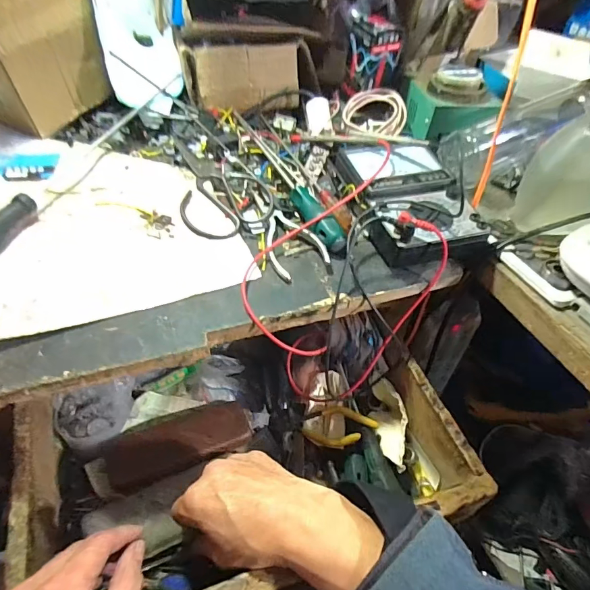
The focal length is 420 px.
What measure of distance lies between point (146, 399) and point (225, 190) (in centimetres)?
25.8

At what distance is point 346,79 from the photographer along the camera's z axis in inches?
23.66

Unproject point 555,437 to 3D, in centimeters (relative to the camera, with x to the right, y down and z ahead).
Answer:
(39.8, 21.7, 64.0)

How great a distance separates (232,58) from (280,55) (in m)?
0.066

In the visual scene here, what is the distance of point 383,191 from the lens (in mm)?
442

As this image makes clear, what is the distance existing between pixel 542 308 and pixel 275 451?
31.9cm

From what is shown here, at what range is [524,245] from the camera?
0.450m

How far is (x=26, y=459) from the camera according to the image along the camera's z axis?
1.198ft

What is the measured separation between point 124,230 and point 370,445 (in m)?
0.349

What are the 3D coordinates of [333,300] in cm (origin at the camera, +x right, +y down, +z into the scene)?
(3.7, 0.5, 39.7)

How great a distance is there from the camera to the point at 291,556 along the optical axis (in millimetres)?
298

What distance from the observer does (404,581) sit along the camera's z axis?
28.0 centimetres

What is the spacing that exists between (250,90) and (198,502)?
51.2cm

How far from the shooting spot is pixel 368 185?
442 millimetres

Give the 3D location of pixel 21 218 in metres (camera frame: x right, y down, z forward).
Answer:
(-0.279, -0.078, 0.428)

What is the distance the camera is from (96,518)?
1.273 ft

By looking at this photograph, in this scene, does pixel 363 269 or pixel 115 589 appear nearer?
pixel 115 589

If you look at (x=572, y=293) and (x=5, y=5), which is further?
(x=5, y=5)

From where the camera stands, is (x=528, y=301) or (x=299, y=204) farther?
(x=299, y=204)

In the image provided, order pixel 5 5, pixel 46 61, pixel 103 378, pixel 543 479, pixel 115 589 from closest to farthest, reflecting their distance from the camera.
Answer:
pixel 115 589, pixel 103 378, pixel 5 5, pixel 46 61, pixel 543 479

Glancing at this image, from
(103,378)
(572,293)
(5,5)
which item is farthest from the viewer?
(5,5)

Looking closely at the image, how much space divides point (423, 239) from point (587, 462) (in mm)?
461

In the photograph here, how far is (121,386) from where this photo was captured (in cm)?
45.3
